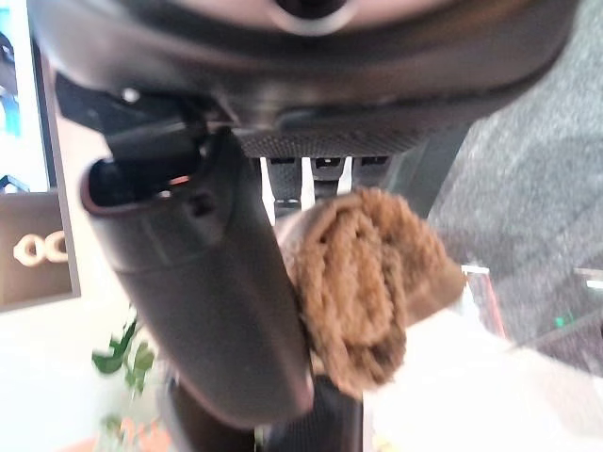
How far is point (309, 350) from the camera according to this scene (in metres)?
0.095

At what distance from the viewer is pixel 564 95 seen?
454mm

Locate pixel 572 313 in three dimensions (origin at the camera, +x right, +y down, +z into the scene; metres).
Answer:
(0.474, 0.140, 0.489)

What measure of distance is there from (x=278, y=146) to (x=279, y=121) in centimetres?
1.8

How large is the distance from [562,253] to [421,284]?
0.560m

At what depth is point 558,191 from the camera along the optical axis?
481 millimetres

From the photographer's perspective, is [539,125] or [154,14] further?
[539,125]

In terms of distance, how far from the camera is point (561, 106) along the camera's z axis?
460mm

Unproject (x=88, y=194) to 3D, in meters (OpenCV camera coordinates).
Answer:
(-0.044, -0.008, 0.060)

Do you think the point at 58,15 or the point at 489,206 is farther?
the point at 489,206

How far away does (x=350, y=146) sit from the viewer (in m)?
0.074

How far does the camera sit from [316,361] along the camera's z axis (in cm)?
9.7

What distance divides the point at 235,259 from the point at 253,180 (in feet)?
0.065

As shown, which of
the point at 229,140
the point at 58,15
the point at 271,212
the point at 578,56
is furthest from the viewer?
the point at 578,56

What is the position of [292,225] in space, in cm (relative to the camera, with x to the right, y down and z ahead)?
(-0.3, -0.3, 9.9)

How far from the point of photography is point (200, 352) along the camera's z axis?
7.4 cm

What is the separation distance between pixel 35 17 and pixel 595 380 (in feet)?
2.563

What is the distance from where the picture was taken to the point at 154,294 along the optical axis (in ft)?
0.215

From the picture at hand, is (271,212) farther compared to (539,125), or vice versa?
(539,125)

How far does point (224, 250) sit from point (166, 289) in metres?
0.016

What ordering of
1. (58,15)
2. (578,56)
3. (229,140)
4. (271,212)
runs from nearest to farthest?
(58,15) → (229,140) → (271,212) → (578,56)

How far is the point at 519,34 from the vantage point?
4.3 centimetres

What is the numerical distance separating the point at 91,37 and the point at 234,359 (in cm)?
7.4
